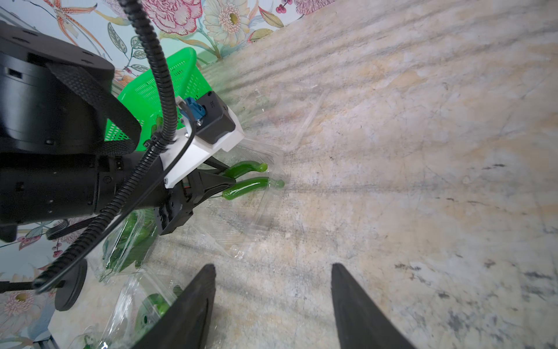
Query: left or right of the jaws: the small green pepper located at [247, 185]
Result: Left
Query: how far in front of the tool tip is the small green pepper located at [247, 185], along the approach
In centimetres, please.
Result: 17.7 centimetres
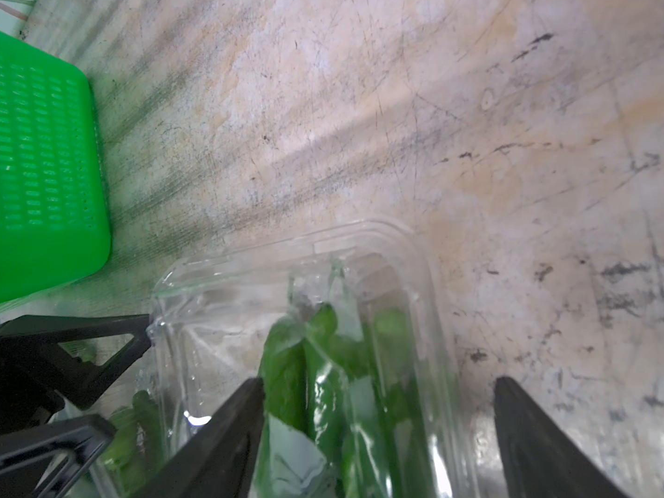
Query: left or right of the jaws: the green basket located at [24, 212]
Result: Left
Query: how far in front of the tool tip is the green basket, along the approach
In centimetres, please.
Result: 16.1 centimetres
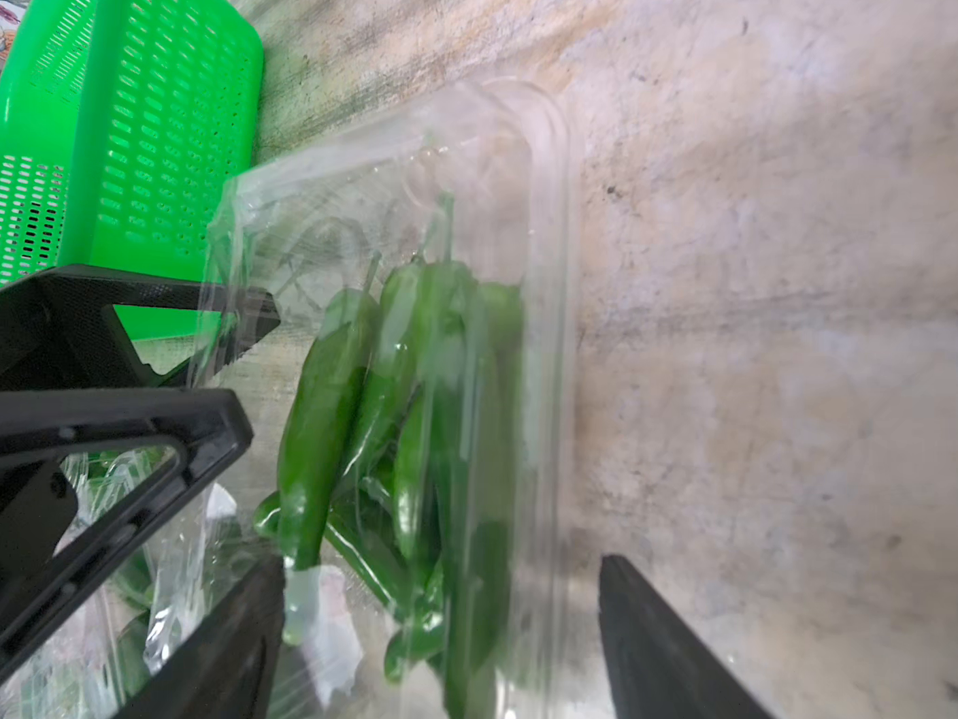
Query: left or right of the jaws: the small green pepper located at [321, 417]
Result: Left
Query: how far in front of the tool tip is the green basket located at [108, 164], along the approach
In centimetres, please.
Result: 15.8 centimetres
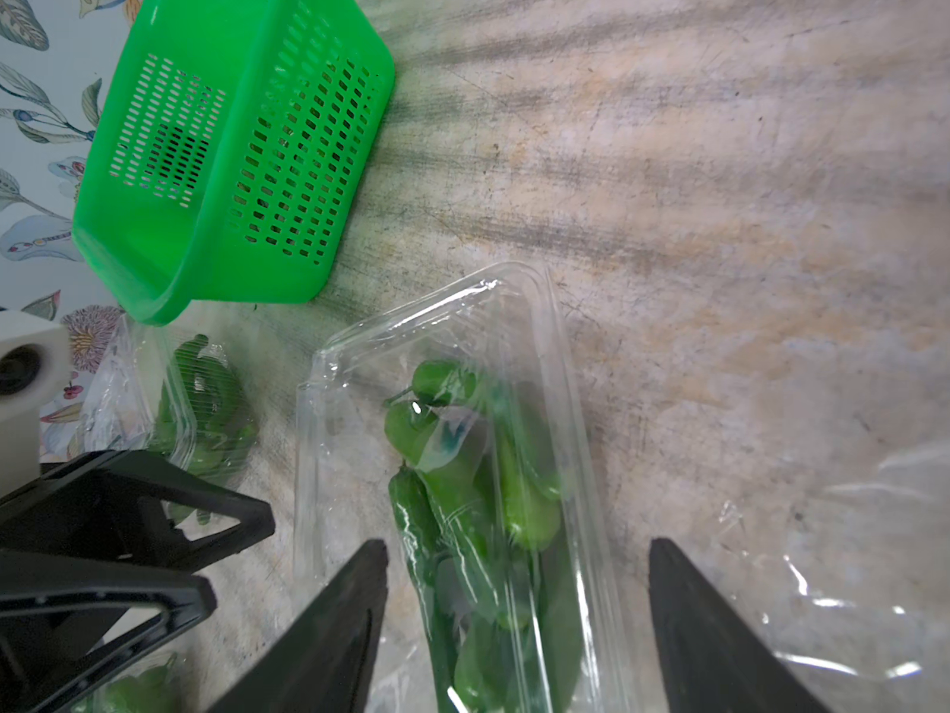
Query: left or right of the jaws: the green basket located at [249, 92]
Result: Left
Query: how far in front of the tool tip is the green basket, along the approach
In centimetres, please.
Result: 18.7 centimetres
